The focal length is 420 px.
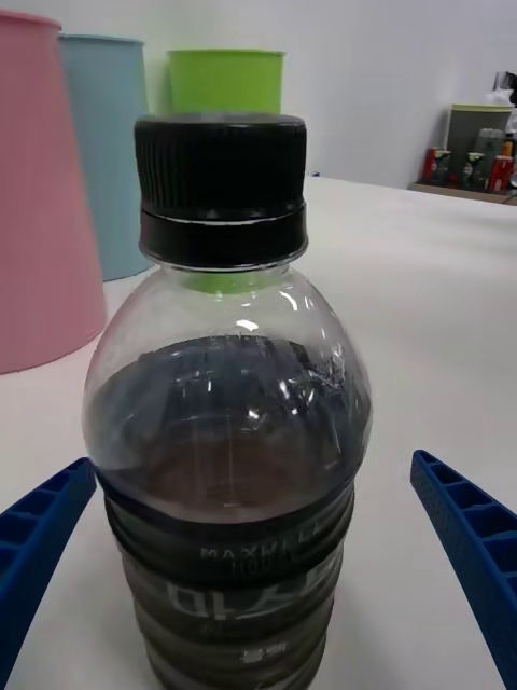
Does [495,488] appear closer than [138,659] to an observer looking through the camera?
No

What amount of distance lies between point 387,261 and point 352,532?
391mm

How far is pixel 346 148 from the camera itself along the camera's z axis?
1.054 m

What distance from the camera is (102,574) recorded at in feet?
0.620

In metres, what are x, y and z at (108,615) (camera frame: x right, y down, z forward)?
(-0.062, 0.111, 0.174)

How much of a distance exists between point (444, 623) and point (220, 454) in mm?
151

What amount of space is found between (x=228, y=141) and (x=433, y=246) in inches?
22.67

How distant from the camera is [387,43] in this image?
3.371 feet

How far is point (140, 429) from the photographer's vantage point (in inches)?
3.34

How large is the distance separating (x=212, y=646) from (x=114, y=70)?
0.440m

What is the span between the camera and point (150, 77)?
1.899 feet

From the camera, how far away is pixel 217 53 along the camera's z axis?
0.520 m

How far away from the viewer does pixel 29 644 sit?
16.6cm

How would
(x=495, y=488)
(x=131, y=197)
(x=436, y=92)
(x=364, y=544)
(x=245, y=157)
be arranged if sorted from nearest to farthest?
(x=245, y=157), (x=364, y=544), (x=495, y=488), (x=131, y=197), (x=436, y=92)

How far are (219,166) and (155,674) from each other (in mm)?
171

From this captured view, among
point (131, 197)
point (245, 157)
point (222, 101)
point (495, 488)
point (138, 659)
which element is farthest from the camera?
point (222, 101)

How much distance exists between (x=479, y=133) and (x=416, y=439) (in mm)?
1743

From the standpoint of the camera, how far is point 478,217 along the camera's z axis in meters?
0.700

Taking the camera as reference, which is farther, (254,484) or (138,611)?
(138,611)

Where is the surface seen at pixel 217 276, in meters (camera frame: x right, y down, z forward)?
(-0.007, -0.013, 0.076)

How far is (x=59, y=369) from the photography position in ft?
1.083

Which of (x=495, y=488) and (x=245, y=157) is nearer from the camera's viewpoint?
(x=245, y=157)

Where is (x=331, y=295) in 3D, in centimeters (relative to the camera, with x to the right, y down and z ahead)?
(7.7, -5.3, 44.0)
